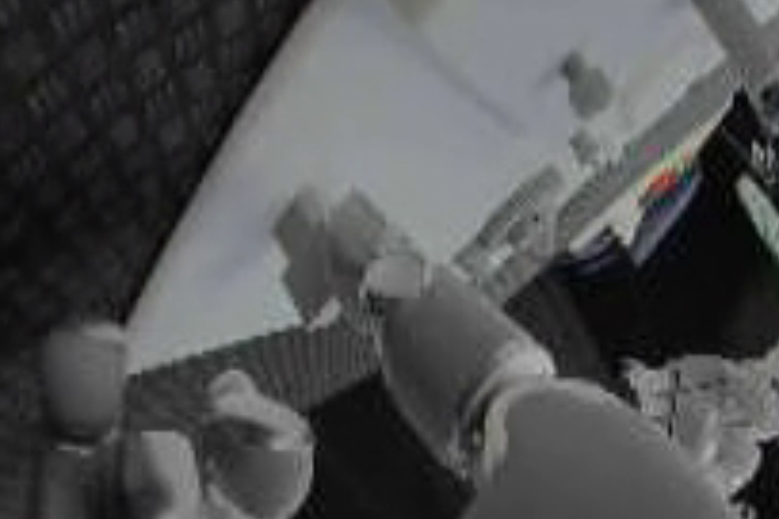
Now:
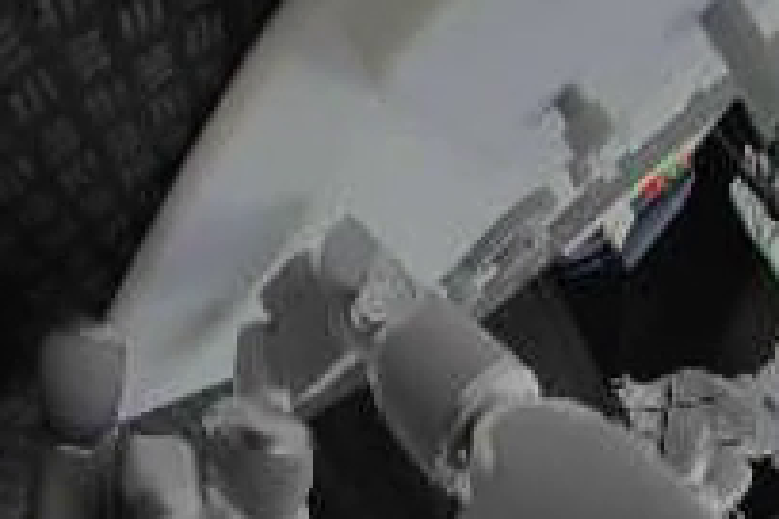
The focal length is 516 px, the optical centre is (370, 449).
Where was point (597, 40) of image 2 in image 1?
[598, 12]
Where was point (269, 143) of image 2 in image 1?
[316, 92]
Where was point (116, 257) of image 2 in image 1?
[176, 194]
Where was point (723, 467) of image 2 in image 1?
[732, 449]
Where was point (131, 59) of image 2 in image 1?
[209, 8]
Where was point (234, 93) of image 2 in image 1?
[290, 46]
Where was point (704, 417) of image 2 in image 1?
[712, 401]
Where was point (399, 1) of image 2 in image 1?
out of view
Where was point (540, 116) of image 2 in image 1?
[548, 80]
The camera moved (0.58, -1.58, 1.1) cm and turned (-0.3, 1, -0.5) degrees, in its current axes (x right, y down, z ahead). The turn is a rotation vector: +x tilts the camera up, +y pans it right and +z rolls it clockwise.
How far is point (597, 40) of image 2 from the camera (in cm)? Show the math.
Same point in image 1: (598, 12)
Lens distortion: too large to triangulate
Estimated depth: about 9.6 cm
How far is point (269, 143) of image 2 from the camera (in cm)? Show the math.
Same point in image 1: (316, 92)
Lens distortion: too large to triangulate
Estimated depth: about 8.5 cm
